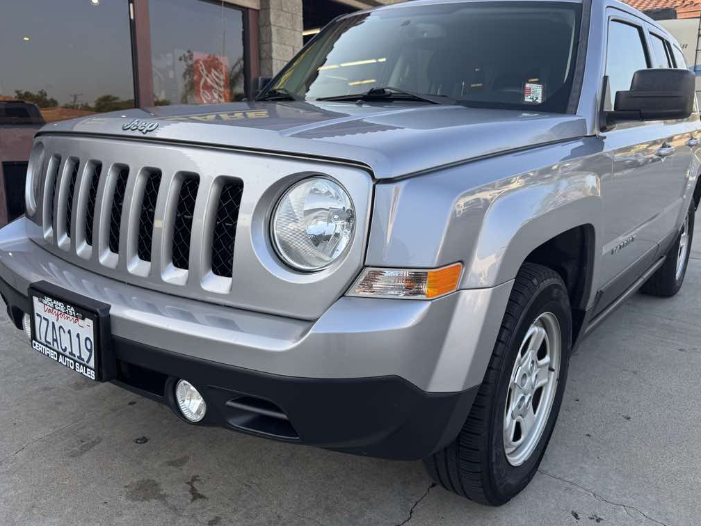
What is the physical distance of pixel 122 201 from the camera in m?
1.98

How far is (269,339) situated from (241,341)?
0.24ft

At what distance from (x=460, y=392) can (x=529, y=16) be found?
1.86 meters

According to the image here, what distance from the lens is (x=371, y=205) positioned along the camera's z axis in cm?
149

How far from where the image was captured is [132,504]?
2.00 m

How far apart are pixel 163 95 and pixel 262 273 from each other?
25.2ft

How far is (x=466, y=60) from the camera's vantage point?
103 inches

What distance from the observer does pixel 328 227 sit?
1.54 m

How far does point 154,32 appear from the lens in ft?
26.9

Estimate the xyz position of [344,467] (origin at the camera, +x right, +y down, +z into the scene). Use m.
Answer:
(-0.02, 0.74, 2.26)

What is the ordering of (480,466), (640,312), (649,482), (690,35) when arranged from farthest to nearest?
(690,35) > (640,312) > (649,482) > (480,466)

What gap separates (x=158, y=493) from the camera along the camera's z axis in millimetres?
2062

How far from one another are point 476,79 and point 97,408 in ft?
6.92

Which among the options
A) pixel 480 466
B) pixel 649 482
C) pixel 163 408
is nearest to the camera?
pixel 480 466

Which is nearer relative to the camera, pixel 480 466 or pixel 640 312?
pixel 480 466

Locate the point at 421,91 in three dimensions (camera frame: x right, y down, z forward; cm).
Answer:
(30, -72, 257)

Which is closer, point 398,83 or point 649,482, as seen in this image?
point 649,482

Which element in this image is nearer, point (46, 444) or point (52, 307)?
point (52, 307)

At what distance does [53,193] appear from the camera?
2295mm

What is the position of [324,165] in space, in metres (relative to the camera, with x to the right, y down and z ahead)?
(-0.07, -0.25, 1.55)

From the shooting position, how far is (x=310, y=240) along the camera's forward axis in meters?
1.56

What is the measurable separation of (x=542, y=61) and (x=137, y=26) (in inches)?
266

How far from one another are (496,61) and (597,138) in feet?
1.73
